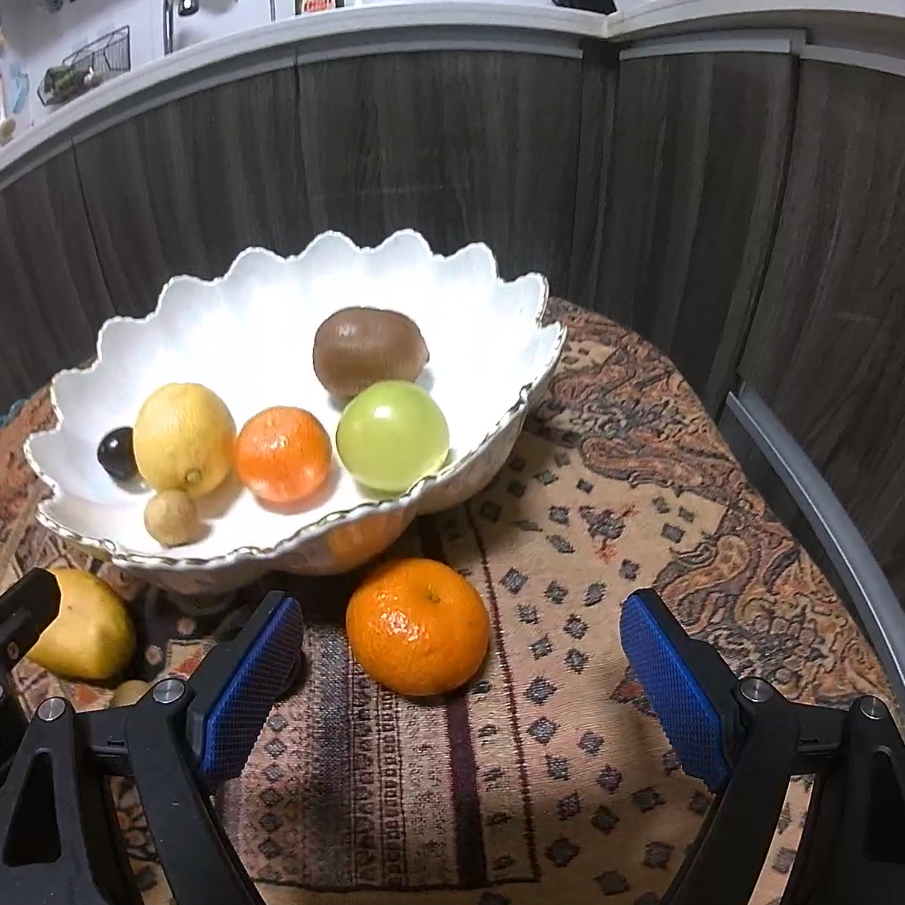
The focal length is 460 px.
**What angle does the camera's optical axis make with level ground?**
approximately 42°

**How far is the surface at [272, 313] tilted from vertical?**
approximately 44°

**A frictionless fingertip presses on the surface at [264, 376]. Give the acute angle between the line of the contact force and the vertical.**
approximately 6°

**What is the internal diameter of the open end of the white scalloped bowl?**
approximately 27.6 cm

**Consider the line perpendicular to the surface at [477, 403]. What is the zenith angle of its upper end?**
approximately 43°

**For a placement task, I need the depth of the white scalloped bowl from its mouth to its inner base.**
approximately 6.1 cm

